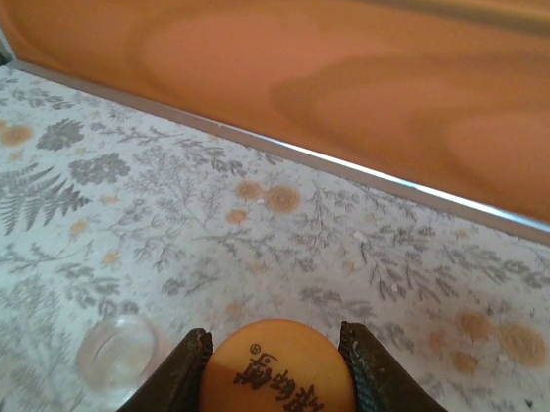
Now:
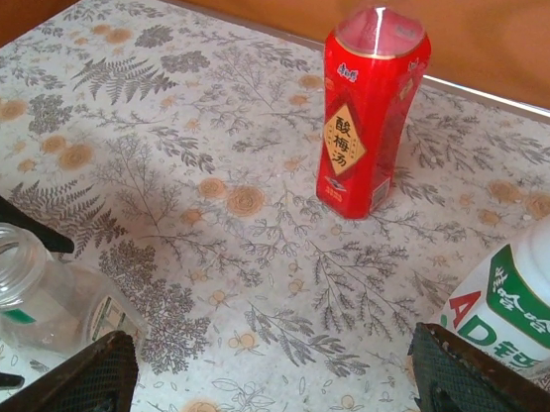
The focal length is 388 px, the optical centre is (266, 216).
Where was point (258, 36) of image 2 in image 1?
[184, 131]
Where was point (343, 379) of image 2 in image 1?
out of view
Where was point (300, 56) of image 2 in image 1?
[234, 157]
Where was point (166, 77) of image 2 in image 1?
[77, 192]
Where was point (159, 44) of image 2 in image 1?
[66, 145]
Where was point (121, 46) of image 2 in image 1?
[19, 148]
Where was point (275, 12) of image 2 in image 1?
[202, 101]
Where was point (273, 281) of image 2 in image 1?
out of view
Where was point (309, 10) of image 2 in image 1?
[240, 102]
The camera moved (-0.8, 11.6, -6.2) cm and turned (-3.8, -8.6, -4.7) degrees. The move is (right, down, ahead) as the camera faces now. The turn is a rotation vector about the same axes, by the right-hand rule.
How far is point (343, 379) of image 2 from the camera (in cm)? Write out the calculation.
Same point in image 1: out of view, so can't triangulate
Estimated depth: about 29.1 cm
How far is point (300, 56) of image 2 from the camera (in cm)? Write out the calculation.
Same point in image 1: (234, 157)
Lens distortion: small
With the camera's turn undone = (234, 157) rotated by (3.8, 8.6, 4.7) degrees = (298, 130)
Parallax in y = 130 - 56 = 74 px
Pixels from centre = 130 - 216 = -86 px
Depth = (focal length * move down - pixels from centre * move ahead) / parallax = (388 * 11.6 - (-86) * (-6.2)) / 74 = (4500.8 - 533.2) / 74 = 3967.6 / 74 = 53.6 cm
